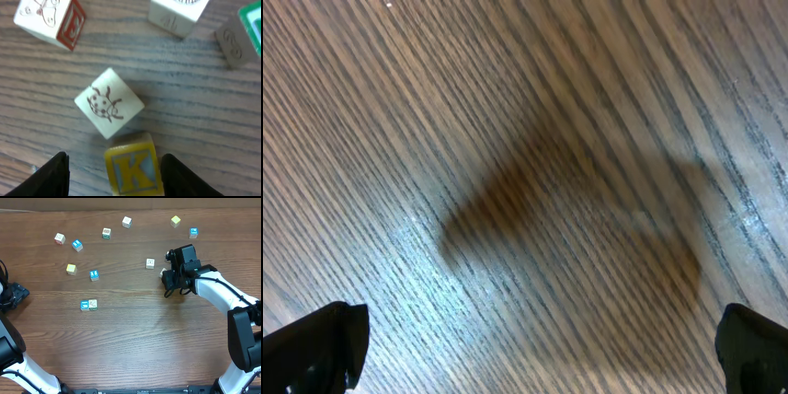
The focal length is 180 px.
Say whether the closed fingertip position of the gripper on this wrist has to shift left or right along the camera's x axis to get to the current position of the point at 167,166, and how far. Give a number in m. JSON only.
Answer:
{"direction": "right", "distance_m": 0.024}

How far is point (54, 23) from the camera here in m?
0.10

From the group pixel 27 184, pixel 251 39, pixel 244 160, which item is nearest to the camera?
pixel 27 184

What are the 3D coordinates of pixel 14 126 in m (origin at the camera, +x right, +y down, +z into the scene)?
(-0.093, 0.023, 0.134)

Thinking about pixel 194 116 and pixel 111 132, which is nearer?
pixel 111 132

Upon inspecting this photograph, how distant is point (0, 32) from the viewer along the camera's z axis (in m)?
0.14

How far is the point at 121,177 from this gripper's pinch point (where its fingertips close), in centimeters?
1.1

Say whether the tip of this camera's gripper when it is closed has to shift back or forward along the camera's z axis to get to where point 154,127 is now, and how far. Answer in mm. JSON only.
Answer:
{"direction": "forward", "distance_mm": 35}

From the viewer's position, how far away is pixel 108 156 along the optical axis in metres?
0.10

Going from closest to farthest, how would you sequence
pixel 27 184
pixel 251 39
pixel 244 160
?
1. pixel 27 184
2. pixel 251 39
3. pixel 244 160

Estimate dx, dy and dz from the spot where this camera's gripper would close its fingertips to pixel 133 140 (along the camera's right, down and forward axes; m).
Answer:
(0.008, -0.008, 0.017)

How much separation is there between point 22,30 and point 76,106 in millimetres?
76

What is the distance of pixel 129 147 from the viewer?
3.91 inches

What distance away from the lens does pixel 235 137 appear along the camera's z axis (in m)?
0.13

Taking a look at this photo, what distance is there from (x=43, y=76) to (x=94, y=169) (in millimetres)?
81

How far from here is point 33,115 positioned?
0.13 meters

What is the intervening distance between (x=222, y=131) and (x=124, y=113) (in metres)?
0.07

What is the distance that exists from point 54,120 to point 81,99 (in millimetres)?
46

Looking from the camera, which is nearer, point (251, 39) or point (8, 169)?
point (251, 39)

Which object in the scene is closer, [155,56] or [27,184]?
[27,184]

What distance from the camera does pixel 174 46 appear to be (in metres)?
0.13

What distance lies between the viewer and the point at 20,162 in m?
0.13

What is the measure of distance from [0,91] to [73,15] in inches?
3.38

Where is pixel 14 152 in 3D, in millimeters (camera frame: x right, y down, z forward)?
(-92, 43, 133)

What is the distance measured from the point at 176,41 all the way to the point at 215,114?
5.9cm

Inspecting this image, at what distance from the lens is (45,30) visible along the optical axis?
4.09 inches

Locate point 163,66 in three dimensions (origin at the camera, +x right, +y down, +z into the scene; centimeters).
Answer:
(2.4, -2.3, 13.0)
